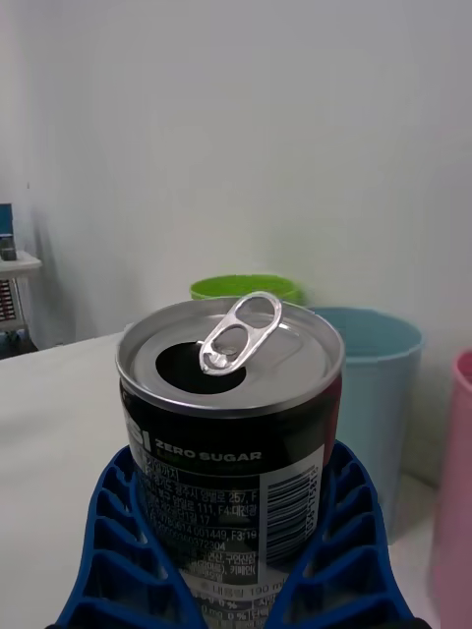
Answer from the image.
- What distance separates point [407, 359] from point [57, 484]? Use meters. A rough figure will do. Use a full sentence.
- Going straight from point [407, 359] to point [57, 484] covers 0.45 meters.
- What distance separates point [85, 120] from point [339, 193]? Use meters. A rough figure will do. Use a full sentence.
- Going straight from point [85, 120] to point [339, 193] covers 1.00 meters.
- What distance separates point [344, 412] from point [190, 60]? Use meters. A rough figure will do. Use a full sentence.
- Going straight from point [344, 412] to point [190, 60] covers 0.68 meters.
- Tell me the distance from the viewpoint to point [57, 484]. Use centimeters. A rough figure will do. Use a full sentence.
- The z-distance from the camera to point [57, 484] is 50 centimeters.
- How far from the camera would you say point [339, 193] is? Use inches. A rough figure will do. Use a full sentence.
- The distance from the camera to point [339, 193] is 20 inches.
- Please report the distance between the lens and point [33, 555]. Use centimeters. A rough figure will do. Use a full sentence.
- The camera is separated from point [33, 555] by 40 centimeters.
